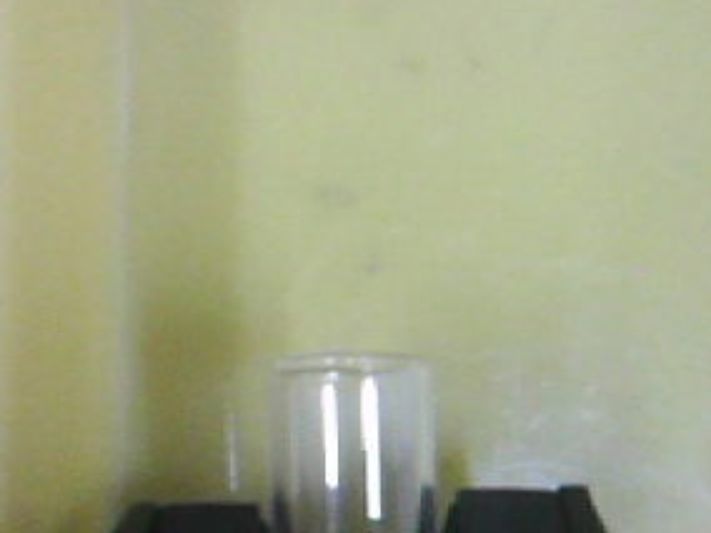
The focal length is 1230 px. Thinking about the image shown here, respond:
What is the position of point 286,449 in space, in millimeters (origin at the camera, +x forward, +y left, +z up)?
(132, 7, -20)

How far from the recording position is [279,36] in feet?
0.48

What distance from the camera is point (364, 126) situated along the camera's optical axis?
0.15m

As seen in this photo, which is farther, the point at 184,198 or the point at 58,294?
the point at 184,198

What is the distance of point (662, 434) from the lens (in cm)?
15.0

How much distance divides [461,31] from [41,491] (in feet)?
0.25

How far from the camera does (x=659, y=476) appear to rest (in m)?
0.15

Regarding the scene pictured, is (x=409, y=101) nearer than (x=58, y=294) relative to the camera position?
No

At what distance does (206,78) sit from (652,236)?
58mm

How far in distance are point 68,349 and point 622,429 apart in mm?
67

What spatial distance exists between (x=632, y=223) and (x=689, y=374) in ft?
0.07

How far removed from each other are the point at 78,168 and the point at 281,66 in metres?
0.03

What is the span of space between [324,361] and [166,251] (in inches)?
0.86

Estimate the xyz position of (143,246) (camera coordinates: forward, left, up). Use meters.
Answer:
(0.138, 0.024, 0.002)

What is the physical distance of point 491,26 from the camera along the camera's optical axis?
0.15 meters

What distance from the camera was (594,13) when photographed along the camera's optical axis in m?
0.15

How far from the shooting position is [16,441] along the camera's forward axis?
112 millimetres

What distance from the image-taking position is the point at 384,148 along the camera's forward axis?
148mm

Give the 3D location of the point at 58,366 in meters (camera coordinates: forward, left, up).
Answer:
(0.120, 0.029, -0.010)

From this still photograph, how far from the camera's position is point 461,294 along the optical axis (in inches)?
5.82
